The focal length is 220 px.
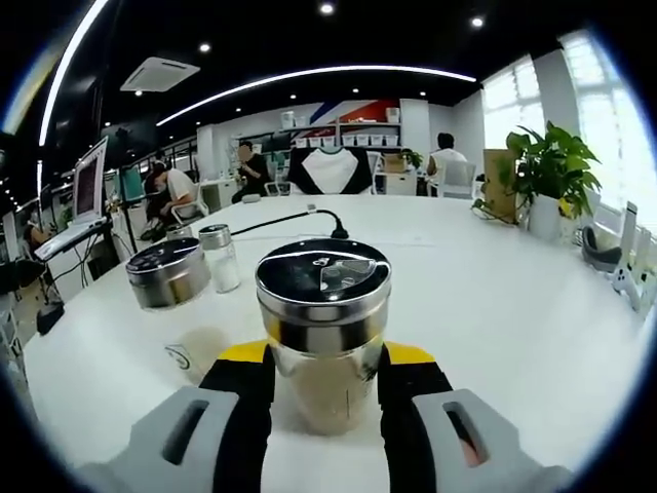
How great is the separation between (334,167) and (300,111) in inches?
180.57

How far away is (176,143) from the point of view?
14.826 feet

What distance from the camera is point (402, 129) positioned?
161.31 inches

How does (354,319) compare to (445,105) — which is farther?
(445,105)

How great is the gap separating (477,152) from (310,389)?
453.5cm

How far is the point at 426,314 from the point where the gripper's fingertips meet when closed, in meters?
0.135

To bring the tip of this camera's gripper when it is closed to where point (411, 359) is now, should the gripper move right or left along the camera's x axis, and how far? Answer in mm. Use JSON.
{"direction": "right", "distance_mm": 26}

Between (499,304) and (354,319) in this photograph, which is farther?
(499,304)

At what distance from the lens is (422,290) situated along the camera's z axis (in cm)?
26.1

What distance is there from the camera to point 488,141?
2678 mm

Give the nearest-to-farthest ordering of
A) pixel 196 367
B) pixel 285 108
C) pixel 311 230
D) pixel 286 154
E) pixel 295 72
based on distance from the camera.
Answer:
1. pixel 196 367
2. pixel 311 230
3. pixel 295 72
4. pixel 286 154
5. pixel 285 108

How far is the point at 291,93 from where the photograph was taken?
431.2cm

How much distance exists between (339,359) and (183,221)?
224.4 cm

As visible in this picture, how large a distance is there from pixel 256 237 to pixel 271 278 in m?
0.426

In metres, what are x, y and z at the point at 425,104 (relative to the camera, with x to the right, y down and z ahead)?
(2.245, -3.229, 3.765)

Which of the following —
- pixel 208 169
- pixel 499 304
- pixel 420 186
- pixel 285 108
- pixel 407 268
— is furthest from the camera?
pixel 208 169

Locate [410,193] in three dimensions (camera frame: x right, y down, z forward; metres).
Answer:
(1.039, -0.658, 2.501)

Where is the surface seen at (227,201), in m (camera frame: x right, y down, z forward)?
(-1.557, -0.702, 3.108)

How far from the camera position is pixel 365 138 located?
427.9 centimetres

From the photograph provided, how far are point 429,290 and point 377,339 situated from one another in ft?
0.705

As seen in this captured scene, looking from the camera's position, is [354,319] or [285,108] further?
[285,108]

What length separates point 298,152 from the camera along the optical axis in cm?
114.6

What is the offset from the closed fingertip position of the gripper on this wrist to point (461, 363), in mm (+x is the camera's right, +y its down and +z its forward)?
(110, 50, 19)

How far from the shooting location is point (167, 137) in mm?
4319

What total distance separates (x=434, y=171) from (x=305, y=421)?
2704mm

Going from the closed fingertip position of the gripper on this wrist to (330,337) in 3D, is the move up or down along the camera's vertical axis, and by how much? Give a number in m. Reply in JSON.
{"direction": "up", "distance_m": 0.025}

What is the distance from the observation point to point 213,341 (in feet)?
0.366
